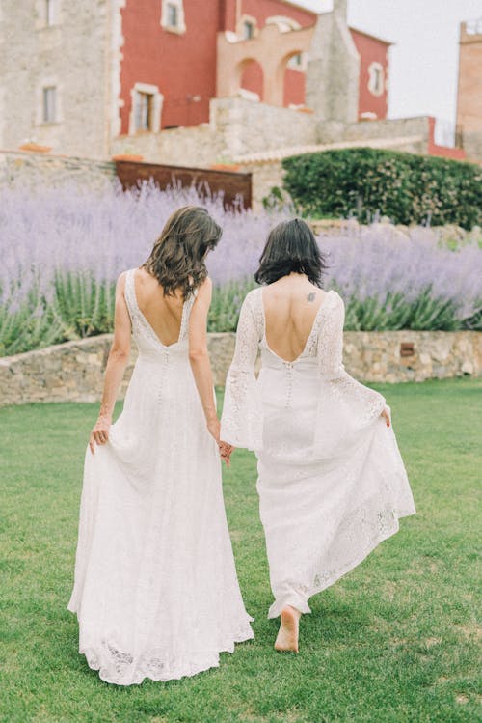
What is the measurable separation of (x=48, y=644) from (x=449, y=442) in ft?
16.7

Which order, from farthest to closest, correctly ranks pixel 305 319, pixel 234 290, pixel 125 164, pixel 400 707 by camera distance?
1. pixel 125 164
2. pixel 234 290
3. pixel 305 319
4. pixel 400 707

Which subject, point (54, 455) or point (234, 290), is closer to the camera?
point (54, 455)

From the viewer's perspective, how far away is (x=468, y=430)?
8.56 meters

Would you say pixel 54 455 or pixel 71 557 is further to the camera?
pixel 54 455

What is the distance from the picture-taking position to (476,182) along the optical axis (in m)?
21.4

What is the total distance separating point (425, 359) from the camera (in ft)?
41.4

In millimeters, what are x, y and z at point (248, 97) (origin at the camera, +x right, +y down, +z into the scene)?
(234, -8561, 28797)

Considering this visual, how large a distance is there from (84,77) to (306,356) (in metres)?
25.4

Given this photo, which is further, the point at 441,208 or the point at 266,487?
the point at 441,208

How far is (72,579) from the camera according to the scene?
437cm

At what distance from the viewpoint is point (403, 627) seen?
12.7 ft

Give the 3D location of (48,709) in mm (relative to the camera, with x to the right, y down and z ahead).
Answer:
(-662, 1195, 3059)

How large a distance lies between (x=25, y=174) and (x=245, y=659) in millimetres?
15496

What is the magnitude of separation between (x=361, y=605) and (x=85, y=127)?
2517cm

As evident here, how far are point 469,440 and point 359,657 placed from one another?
15.7 feet

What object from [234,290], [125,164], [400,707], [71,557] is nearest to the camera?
[400,707]

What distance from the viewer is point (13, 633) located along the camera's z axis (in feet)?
12.2

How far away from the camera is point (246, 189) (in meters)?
19.7

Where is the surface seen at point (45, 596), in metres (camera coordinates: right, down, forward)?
(-0.91, 1.09, 4.15)

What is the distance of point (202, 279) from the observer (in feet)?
11.7

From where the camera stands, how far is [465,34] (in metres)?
34.5

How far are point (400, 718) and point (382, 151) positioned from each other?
1779 cm
